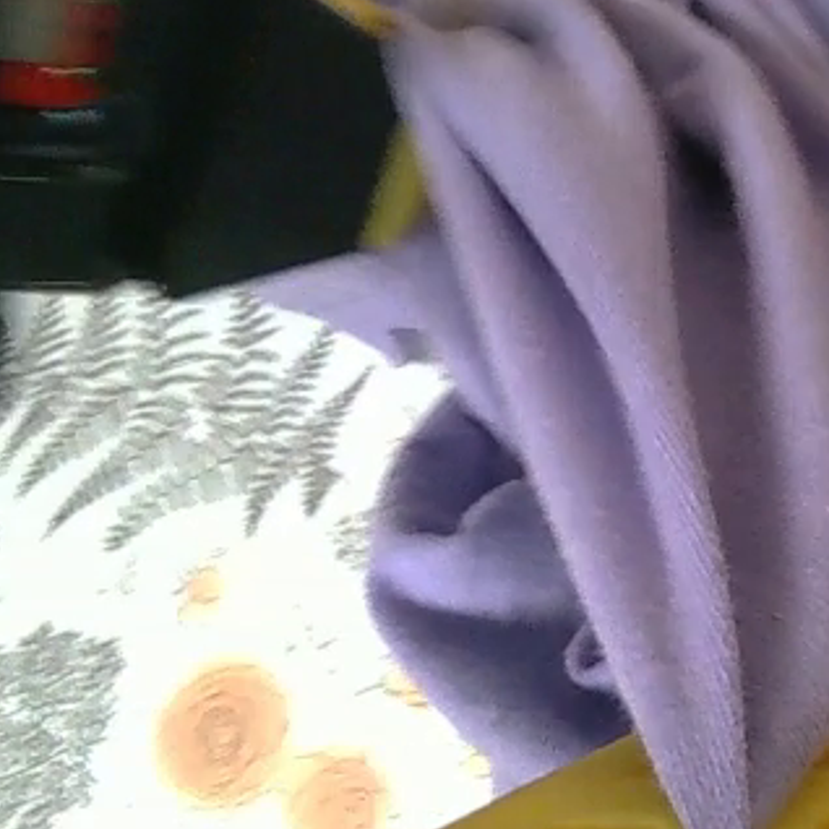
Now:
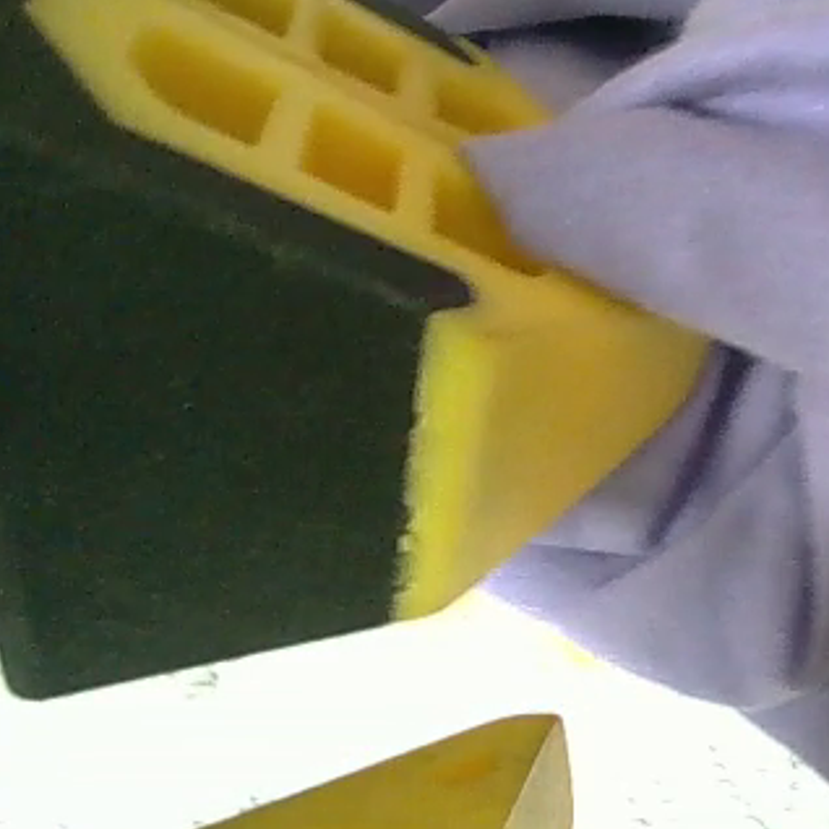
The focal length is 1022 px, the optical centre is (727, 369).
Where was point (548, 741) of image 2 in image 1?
on the gripper
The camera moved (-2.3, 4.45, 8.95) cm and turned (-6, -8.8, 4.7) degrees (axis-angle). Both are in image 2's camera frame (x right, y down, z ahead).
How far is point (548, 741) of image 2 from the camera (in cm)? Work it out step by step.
Same point in image 1: it moves with the camera, so can't triangulate
Estimated depth ≈ 8.5 cm
